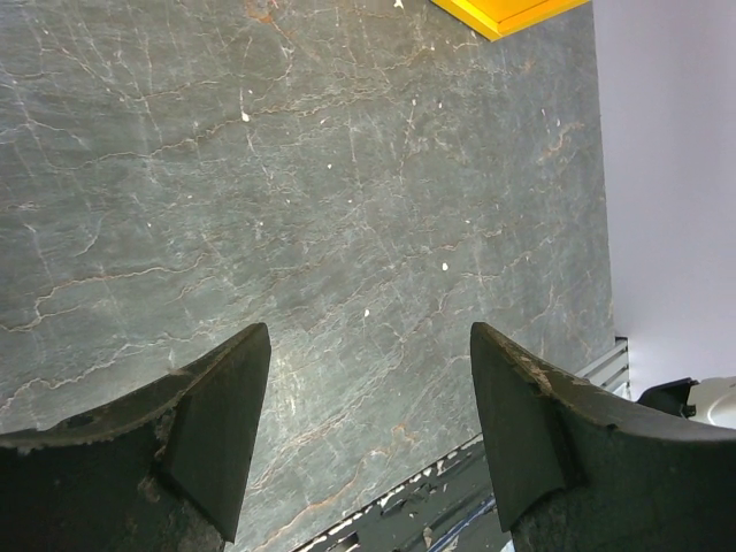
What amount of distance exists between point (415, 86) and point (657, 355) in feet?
2.08

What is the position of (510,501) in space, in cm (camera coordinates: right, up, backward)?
(3.2, -5.4, -10.6)

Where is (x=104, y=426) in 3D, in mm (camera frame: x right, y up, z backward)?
(-44, -24, -72)

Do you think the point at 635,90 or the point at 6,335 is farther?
the point at 635,90

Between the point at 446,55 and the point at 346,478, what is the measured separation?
1.115 feet

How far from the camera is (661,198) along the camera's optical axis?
688 millimetres

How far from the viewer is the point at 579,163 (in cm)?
61.6

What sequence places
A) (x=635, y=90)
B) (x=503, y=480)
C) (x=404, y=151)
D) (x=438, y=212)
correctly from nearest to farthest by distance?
(x=503, y=480)
(x=404, y=151)
(x=438, y=212)
(x=635, y=90)

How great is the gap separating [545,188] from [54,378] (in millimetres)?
502

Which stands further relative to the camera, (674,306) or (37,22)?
(674,306)

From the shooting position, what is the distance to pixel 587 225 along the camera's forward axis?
0.63m

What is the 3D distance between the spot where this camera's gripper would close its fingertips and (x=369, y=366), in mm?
153

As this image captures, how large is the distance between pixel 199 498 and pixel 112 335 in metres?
0.12

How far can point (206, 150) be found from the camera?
219 mm

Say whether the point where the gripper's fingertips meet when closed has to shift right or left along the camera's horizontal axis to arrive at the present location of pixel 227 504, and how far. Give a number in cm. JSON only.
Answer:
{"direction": "left", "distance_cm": 3.3}

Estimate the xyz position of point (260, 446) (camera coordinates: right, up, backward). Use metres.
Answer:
(-0.060, -0.090, -0.234)

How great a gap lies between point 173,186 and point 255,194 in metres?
0.04

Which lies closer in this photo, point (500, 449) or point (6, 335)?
point (500, 449)

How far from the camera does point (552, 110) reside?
1.820ft

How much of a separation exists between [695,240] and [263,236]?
0.69 metres

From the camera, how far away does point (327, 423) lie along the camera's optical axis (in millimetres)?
268

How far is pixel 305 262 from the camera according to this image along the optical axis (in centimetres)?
26.1

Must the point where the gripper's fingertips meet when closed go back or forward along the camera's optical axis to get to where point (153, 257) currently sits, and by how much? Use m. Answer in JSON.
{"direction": "forward", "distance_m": 0.049}

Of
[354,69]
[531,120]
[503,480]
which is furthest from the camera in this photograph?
[531,120]

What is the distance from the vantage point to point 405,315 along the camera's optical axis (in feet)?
1.07

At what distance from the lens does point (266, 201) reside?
243 millimetres

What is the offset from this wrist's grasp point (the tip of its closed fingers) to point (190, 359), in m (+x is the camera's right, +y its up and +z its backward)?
(-0.084, -0.020, -0.060)
